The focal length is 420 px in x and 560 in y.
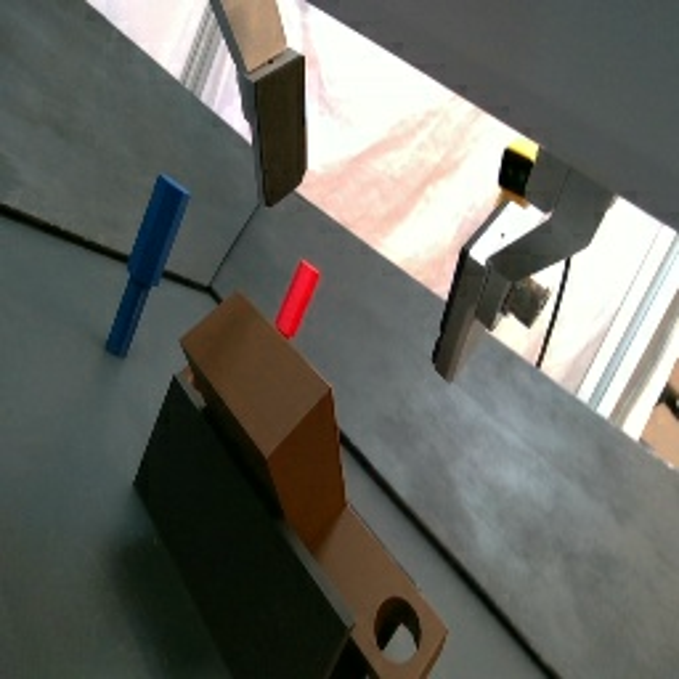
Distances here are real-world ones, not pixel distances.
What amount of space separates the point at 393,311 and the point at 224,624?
373mm

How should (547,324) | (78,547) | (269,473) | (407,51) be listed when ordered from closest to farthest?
(407,51), (269,473), (78,547), (547,324)

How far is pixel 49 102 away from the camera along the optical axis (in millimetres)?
394

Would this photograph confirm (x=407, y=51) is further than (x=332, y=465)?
No

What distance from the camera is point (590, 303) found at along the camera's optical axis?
0.49 m

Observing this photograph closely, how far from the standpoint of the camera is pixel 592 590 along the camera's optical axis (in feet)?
1.06

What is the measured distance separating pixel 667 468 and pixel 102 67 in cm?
63.8

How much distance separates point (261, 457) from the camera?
0.14 meters

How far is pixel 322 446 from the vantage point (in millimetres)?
160

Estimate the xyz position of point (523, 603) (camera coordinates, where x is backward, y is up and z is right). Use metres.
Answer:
(-0.321, -0.153, 0.150)

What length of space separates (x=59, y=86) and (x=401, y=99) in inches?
17.38

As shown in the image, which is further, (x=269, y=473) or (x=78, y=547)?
(x=78, y=547)

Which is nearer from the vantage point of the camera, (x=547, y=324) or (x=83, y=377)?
(x=83, y=377)

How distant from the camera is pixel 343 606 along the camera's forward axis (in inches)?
5.61

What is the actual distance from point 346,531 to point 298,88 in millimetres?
142

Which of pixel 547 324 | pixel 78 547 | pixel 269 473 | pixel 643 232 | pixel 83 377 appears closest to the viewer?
pixel 269 473

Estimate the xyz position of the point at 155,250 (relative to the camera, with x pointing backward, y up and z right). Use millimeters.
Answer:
(-279, 47, -119)

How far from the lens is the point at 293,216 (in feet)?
2.02

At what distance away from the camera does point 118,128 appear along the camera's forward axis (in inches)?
17.80

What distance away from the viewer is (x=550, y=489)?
0.37 meters

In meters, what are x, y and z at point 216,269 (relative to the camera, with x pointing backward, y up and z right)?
(-0.554, 0.073, -0.154)

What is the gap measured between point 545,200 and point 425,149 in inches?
21.79

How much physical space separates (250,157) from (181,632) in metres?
0.56
